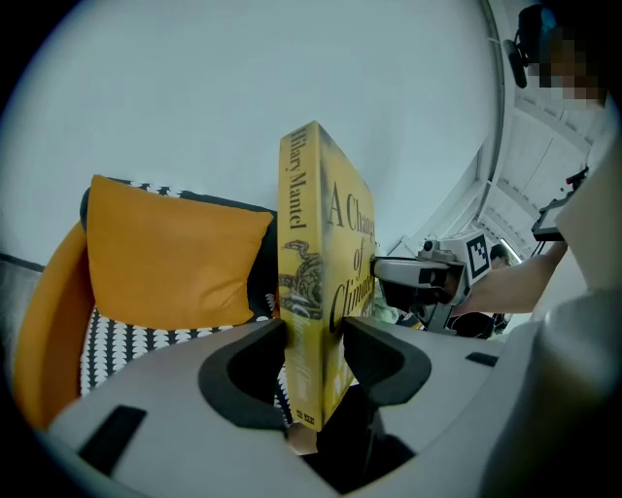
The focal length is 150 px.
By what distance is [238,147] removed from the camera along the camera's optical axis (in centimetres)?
37.2

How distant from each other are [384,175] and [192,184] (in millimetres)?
854

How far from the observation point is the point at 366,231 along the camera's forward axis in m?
0.159

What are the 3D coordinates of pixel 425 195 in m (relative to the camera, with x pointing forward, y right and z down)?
(0.992, 0.929, -0.435)

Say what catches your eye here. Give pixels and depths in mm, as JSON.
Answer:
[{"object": "book", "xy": [316, 223], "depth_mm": 91}]

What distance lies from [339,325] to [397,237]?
4.662 feet

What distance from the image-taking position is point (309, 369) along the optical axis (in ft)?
0.302

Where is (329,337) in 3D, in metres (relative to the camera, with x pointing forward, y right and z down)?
(0.097, 0.013, 0.065)

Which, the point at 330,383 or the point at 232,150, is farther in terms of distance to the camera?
the point at 232,150

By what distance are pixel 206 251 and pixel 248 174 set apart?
29.1cm

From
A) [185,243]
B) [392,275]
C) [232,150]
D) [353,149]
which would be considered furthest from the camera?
[353,149]

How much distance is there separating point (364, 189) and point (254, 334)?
176mm

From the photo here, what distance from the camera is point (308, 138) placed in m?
0.094

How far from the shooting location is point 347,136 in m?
0.484

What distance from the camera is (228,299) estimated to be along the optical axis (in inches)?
14.17

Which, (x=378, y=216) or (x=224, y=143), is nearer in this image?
(x=224, y=143)

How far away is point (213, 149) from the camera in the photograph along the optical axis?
1.117ft

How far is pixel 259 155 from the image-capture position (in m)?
0.416
